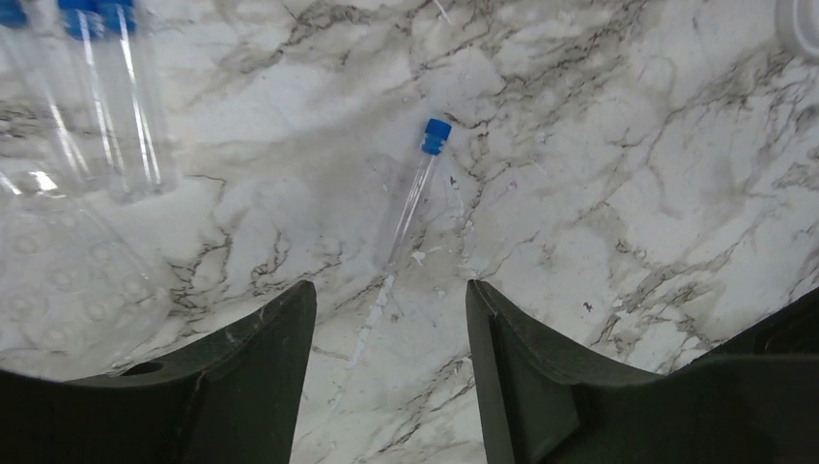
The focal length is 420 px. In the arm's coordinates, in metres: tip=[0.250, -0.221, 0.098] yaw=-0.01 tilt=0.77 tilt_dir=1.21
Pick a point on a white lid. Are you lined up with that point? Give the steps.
White lid: pixel (794, 21)
Going straight down, the gripper lands at: (350, 249)
Error right in the picture ≈ 0.305 m
Error up in the picture ≈ 0.143 m
Picture right, in the arm's axes = (cos(yaw), sin(yaw)) = (cos(-0.01), sin(-0.01)) = (1.000, -0.010)
Picture up, in the arm's axes = (-sin(yaw), cos(yaw)) = (0.010, 1.000)
Move = error right × picture right + error up × picture up = 0.305 × (1.000, -0.010) + 0.143 × (0.010, 1.000) = (0.306, 0.140) m
Target = tip + move = (0.250, -0.221) + (0.306, 0.140) = (0.556, -0.081) m
Distance to move = √(0.306² + 0.140²) = 0.337 m
Lined up (within 0.02 m)? 0.337 ≥ 0.02, so no
